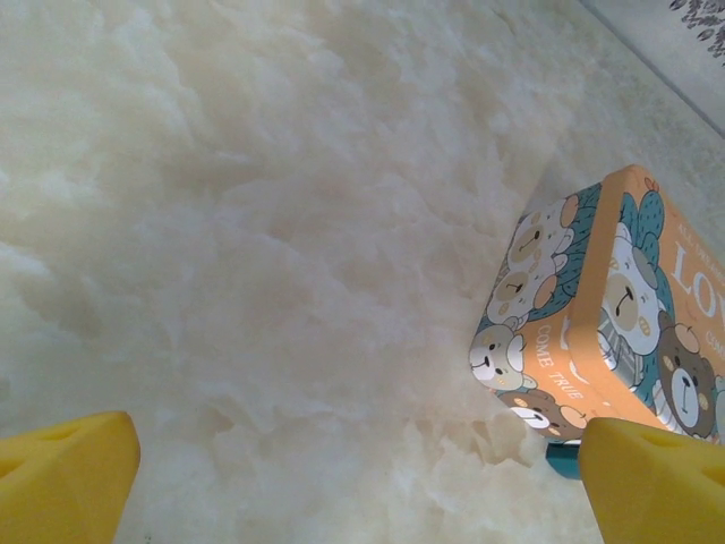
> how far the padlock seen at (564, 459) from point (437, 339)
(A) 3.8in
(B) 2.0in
A
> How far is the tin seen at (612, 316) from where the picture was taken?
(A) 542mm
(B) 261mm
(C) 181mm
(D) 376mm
C
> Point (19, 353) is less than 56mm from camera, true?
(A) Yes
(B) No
B
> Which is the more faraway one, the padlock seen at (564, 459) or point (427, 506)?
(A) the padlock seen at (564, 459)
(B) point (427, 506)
A
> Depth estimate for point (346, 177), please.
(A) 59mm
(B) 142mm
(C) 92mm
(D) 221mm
D
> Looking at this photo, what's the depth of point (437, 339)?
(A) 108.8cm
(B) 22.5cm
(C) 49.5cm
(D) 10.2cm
B
